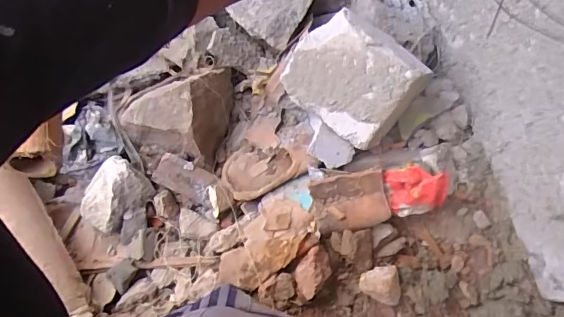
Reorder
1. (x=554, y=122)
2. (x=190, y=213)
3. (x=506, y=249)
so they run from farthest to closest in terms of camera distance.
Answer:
(x=190, y=213) → (x=506, y=249) → (x=554, y=122)

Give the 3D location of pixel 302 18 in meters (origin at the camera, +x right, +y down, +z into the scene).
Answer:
(0.036, -0.245, 0.796)

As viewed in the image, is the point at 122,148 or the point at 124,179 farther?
the point at 122,148

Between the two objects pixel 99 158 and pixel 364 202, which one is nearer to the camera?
pixel 364 202

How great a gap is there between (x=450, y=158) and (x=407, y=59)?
0.183 metres

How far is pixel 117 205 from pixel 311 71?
37.0 cm

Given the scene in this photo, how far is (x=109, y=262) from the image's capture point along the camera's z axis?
723 millimetres

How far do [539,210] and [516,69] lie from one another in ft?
0.628

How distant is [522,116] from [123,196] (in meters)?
0.591

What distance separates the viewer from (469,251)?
2.287 ft

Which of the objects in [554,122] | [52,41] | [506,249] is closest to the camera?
[52,41]

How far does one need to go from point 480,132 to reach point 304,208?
1.012 feet

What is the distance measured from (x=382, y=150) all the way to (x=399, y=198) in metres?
0.107

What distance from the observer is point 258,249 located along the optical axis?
2.286 feet

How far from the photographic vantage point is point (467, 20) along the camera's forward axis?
28.00 inches

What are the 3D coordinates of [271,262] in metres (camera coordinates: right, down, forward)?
(-0.016, 0.157, 0.687)

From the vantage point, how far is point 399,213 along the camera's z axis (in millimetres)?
690

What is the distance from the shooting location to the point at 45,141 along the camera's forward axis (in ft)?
1.455

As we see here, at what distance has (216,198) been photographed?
2.497 ft

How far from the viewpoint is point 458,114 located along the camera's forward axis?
0.744 meters

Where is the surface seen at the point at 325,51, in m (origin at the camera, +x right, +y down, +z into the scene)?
(0.068, -0.165, 0.702)

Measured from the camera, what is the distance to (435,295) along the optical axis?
0.676 m
